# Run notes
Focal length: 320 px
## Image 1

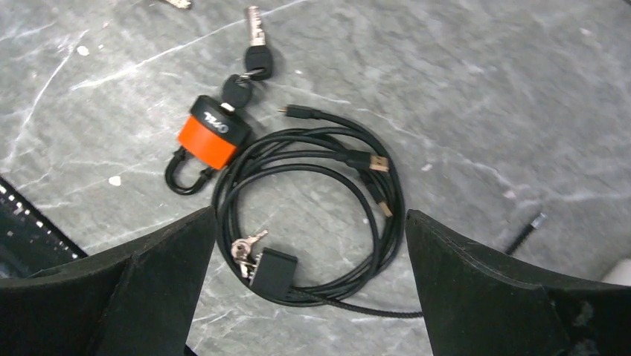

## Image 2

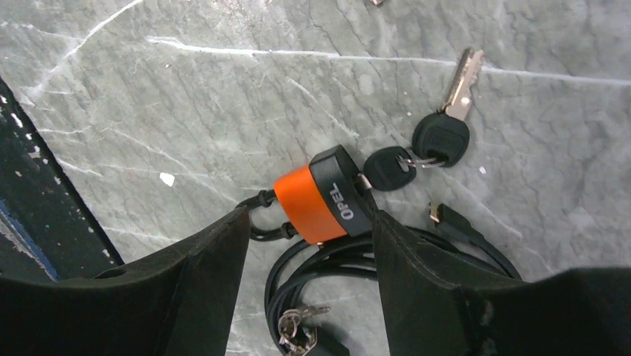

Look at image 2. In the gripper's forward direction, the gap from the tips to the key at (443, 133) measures 3.0 cm.
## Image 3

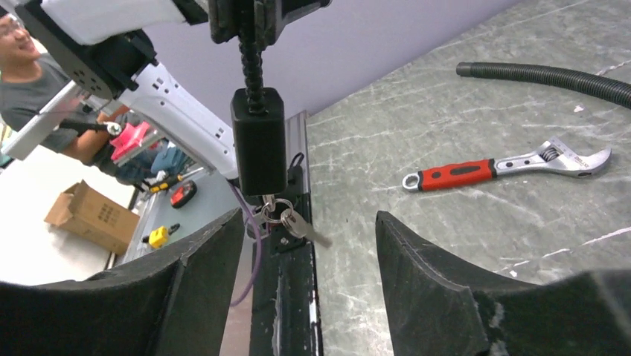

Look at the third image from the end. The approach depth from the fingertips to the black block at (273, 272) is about 2.8 cm.
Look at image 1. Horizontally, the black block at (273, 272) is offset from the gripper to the left.
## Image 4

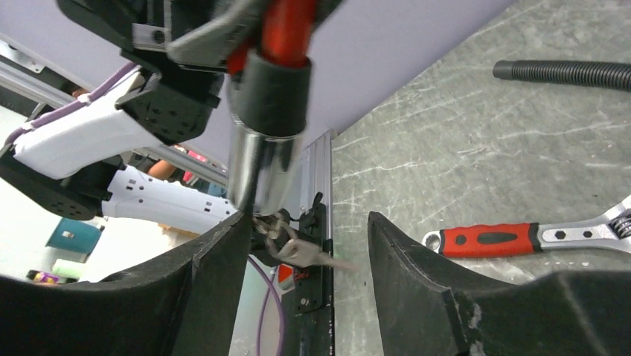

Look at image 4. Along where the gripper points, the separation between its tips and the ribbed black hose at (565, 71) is 24.5 cm.
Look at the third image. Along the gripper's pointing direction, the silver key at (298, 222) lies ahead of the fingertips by 23.3 cm.
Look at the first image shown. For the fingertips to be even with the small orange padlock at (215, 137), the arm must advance 9.7 cm.
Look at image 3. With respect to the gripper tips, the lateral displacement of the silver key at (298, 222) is 3.6 cm left.
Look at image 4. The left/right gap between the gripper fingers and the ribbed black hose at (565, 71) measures 28.3 cm right.
